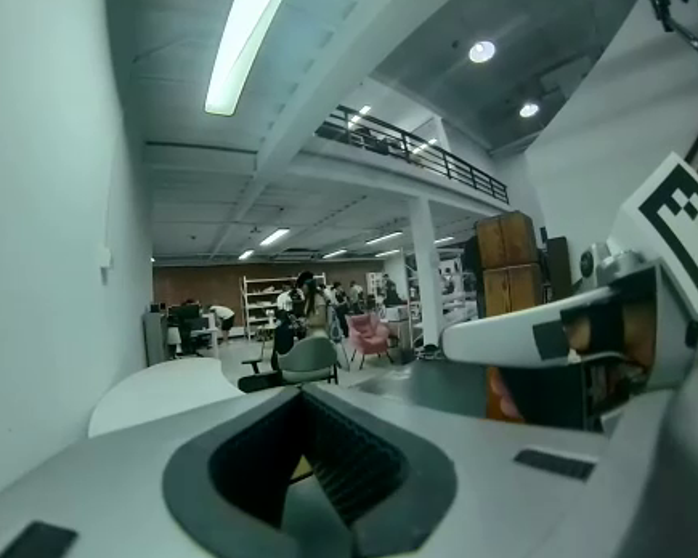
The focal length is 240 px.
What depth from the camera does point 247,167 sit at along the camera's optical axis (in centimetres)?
213.1

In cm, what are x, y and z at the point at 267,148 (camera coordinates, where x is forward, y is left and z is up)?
(190.8, 69.9, 118.4)

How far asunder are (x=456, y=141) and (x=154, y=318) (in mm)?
7078

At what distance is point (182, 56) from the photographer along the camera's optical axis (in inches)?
33.82

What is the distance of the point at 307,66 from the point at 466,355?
1.828m

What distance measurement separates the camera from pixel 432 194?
3.850 meters

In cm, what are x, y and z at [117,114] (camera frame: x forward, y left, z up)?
(69.8, 110.2, 82.8)

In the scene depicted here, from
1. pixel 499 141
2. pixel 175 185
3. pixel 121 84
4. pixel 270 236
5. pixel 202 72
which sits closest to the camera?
pixel 121 84

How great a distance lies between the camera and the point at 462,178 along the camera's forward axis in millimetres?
5207

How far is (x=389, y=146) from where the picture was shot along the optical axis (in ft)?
12.319

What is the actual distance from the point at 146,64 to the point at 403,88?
15.984ft

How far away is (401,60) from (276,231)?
3868 millimetres

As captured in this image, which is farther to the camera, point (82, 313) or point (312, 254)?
point (312, 254)

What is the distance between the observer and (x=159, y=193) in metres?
2.402

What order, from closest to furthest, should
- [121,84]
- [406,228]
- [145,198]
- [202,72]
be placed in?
[121,84]
[202,72]
[145,198]
[406,228]

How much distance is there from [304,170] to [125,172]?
1710 mm

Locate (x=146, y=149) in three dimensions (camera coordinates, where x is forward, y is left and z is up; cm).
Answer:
(149.0, 173.3, 115.4)

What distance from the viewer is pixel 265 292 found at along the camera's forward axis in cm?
552.6

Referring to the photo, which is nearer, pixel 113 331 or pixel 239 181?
pixel 113 331

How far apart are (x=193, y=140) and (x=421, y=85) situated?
4.660m

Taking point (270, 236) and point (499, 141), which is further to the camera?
point (499, 141)

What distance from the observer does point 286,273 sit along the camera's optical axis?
6.063 m

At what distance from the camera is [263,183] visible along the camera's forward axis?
8.037 feet
